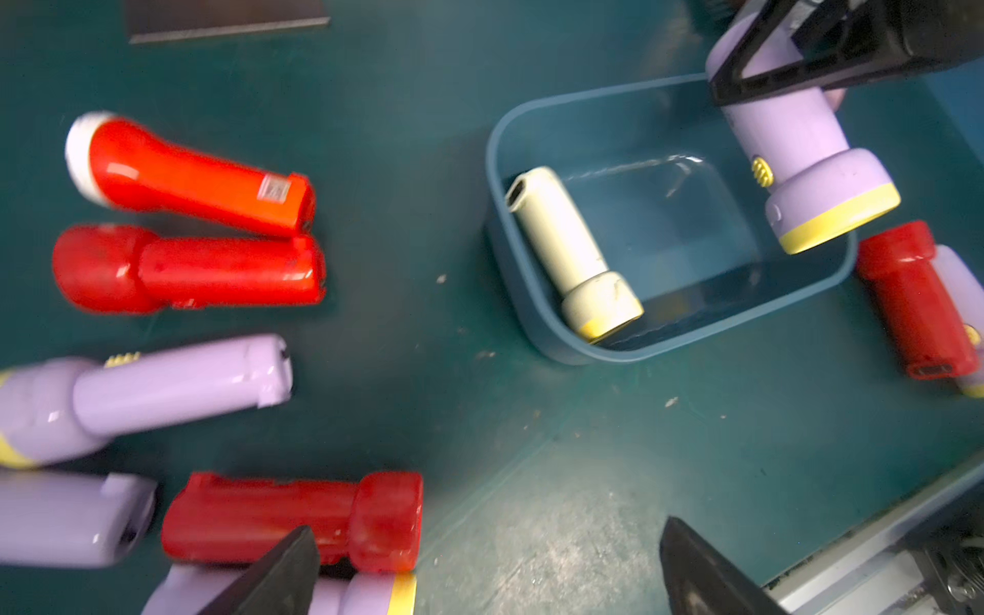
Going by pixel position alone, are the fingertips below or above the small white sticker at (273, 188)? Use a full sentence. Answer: In the picture, the fingertips are below the small white sticker at (273, 188).
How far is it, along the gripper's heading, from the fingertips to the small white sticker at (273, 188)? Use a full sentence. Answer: The remaining forward travel before the fingers are even with the small white sticker at (273, 188) is 159 millimetres.
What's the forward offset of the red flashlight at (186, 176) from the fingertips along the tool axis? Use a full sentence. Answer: The forward offset of the red flashlight at (186, 176) from the gripper's fingertips along the gripper's axis is 150 millimetres.
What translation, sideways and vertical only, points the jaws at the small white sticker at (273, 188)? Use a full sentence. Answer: The end effector points straight at the small white sticker at (273, 188) after shifting 129 millimetres to the left and 64 millimetres up.
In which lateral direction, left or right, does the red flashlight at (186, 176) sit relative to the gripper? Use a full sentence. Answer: To reach the red flashlight at (186, 176), the hand has to go left.
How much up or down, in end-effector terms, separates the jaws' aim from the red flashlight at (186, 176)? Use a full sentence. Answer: Aligning the fingers with the red flashlight at (186, 176), as seen in the wrist camera, takes a vertical move of 71 millimetres up.
